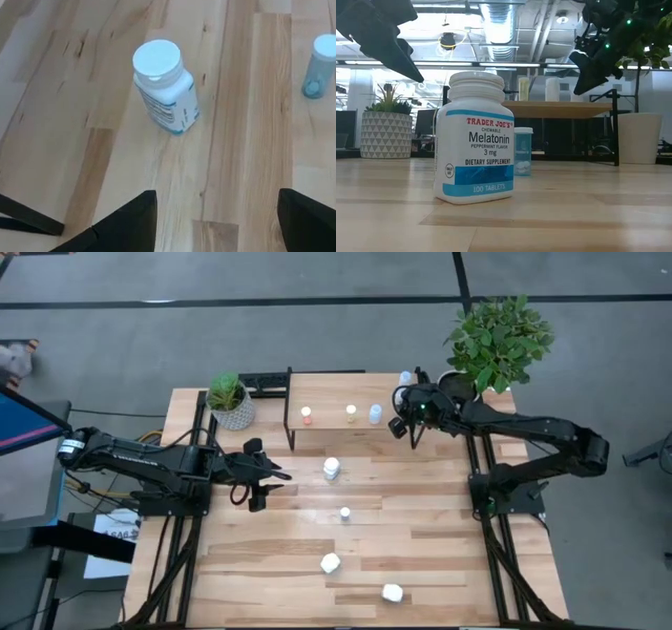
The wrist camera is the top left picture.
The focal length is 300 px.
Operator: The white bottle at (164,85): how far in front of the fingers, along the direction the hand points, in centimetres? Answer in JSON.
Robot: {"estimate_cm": 14.5}
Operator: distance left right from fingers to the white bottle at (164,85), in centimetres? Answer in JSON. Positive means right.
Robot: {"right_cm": -3.1}
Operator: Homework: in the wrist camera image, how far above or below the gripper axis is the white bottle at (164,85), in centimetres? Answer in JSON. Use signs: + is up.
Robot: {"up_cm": 2.5}
